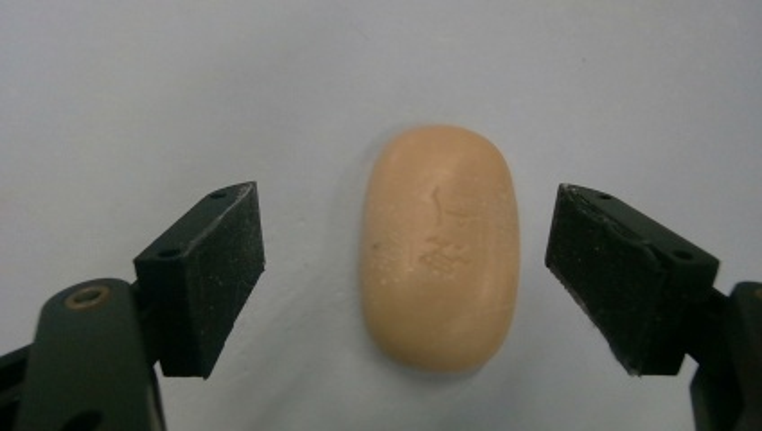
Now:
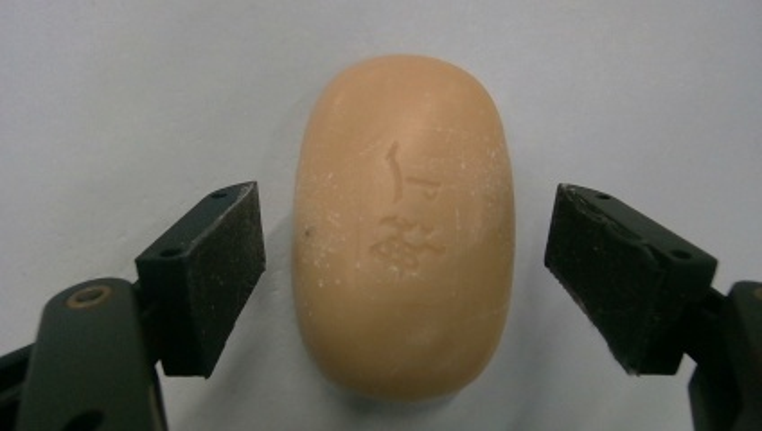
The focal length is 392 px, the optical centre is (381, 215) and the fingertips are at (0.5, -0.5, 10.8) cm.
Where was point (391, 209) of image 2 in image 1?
[434, 232]
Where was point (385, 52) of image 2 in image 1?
[425, 120]
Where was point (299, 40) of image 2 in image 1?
[361, 108]
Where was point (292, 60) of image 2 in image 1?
[355, 122]
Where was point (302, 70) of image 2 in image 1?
[363, 130]
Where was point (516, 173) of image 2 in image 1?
[521, 211]
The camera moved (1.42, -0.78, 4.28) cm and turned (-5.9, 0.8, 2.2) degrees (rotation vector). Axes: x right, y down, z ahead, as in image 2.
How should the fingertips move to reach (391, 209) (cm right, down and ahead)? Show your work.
In image 1: (434, 232)
Lens distortion: small
Without the rotation = (434, 232) rotated by (5.9, -0.8, -2.2) degrees = (428, 190)
Disparity in x = 428 - 391 = 37 px
Pixels from centre = 428 - 381 = 47 px
Depth = (focal length × move right - pixels from centre × move ahead) / disparity = (392 × 1.42 - 47 × 4.28) / 37 = (556.64 - 201.16) / 37 = 355.48 / 37 = 9.6 cm
Right of the camera = (x - centre x) × depth / focal length = (391 - 381) × 9.6 / 392 = 0.2 cm
Down from the camera = (y - centre y) × depth / focal length = (209 - 215) × 9.6 / 392 = -0.1 cm
Offset = (right, down, depth) - fingertips = (0.2, -0.1, 9.6) - (0.5, -0.5, 10.8) = (-0.3, 0.4, -1.2) cm
Is that point where the fingertips would close? yes
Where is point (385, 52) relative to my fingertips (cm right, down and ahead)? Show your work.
In image 1: (425, 120)
Lens distortion: small
Without the rotation = (425, 120) rotated by (5.9, -0.8, -2.2) degrees = (416, 75)
Disparity in x = 416 - 385 = 31 px
Pixels from centre = 416 - 381 = 35 px
Depth = (focal length × move right - pixels from centre × move ahead) / disparity = (392 × 1.42 - 35 × 4.28) / 31 = (556.64 - 149.8) / 31 = 406.84 / 31 = 13.1 cm
Right of the camera = (x - centre x) × depth / focal length = (385 - 381) × 13.1 / 392 = 0.1 cm
Down from the camera = (y - centre y) × depth / focal length = (52 - 215) × 13.1 / 392 = -5.4 cm
Offset = (right, down, depth) - fingertips = (0.1, -5.4, 13.1) - (0.5, -0.5, 10.8) = (-0.4, -4.9, 2.3) cm
Is that point where the fingertips would close? no
